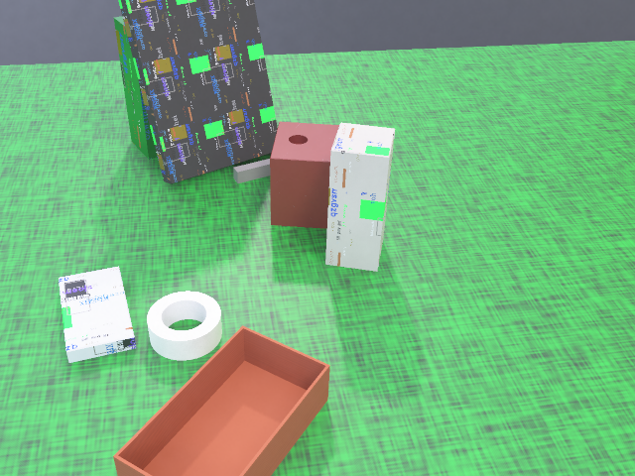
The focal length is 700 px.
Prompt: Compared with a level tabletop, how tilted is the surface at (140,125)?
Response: 89 degrees

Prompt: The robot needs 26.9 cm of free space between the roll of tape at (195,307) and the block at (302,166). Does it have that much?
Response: no

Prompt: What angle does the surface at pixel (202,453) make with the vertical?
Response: 90 degrees

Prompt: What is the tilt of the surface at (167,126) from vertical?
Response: 19 degrees

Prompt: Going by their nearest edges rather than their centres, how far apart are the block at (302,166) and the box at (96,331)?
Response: 13.9 cm

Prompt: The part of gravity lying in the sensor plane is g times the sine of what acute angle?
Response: 54 degrees

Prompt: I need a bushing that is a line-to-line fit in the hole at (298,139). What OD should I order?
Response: 1.7 cm

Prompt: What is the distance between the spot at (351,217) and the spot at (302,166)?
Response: 7.0 cm

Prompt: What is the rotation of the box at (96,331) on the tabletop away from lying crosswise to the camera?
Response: 70 degrees

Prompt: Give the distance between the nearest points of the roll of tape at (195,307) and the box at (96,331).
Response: 1.0 cm

